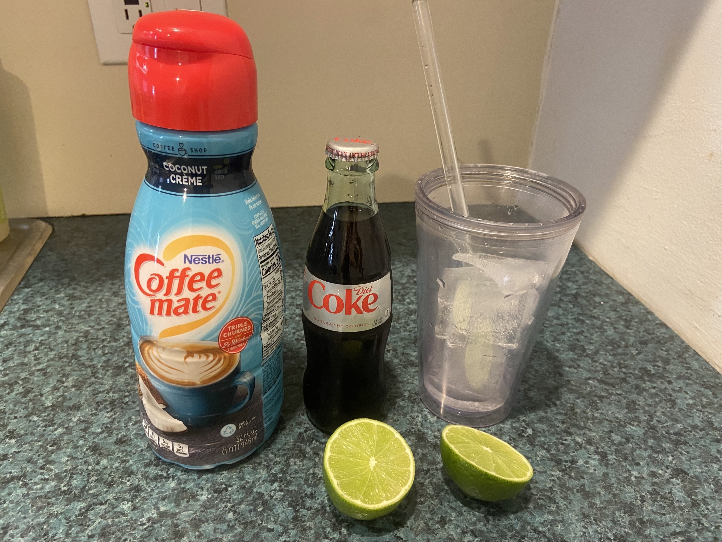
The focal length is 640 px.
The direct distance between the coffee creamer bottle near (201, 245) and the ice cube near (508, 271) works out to 183 millimeters.
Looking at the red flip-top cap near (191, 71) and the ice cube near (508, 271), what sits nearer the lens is the red flip-top cap.
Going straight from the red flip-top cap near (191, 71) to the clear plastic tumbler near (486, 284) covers 211 millimeters.
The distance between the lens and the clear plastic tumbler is 398 millimeters.
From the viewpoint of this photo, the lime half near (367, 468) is 363 millimeters away.
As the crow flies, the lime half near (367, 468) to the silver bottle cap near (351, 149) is 179 millimeters.
